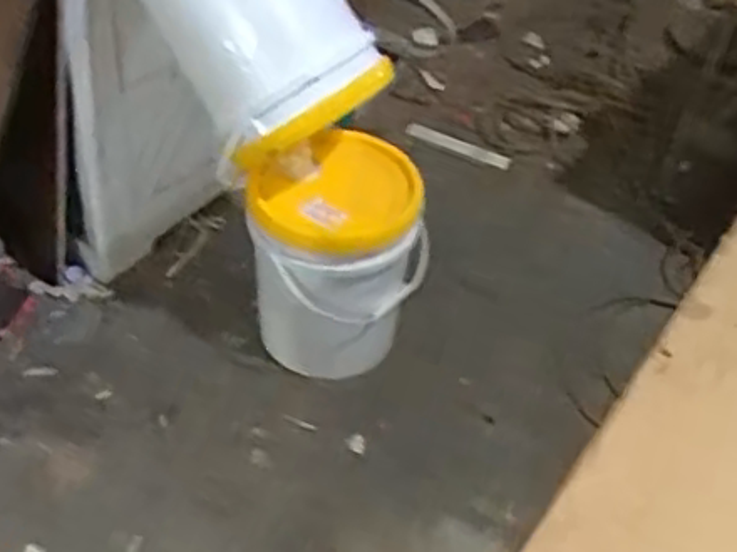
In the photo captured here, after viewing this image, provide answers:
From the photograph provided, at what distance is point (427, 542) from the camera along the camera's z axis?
60.85 inches

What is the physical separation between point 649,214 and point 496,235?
0.339 meters

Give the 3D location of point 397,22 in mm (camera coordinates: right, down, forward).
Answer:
(79, -684, 2556)

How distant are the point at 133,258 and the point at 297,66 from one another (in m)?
0.627

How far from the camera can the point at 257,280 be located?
73.58 inches

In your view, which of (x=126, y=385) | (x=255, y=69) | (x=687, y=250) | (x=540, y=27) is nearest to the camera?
(x=255, y=69)

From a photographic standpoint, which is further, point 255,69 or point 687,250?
point 687,250

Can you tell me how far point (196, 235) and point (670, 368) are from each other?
54.67 inches

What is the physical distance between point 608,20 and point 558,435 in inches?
51.33

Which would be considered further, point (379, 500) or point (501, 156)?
point (501, 156)

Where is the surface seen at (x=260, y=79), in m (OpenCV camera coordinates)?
(-0.177, -0.322, 1.554)

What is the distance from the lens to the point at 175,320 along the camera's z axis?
1848 mm

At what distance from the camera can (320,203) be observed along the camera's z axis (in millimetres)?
1535

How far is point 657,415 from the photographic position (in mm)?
709

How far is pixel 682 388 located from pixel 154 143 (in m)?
1.226

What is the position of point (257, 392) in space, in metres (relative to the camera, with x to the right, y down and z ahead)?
(-0.205, 0.214, 1.745)

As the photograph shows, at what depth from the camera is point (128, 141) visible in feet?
5.807

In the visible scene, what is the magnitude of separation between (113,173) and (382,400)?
26.67 inches

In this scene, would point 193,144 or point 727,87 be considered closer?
point 193,144

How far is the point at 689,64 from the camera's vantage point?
2.374m

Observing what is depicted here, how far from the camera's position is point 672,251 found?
6.617 feet

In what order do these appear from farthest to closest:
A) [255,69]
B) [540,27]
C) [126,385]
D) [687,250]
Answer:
[540,27] > [687,250] > [126,385] > [255,69]

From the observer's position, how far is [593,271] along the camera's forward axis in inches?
78.45
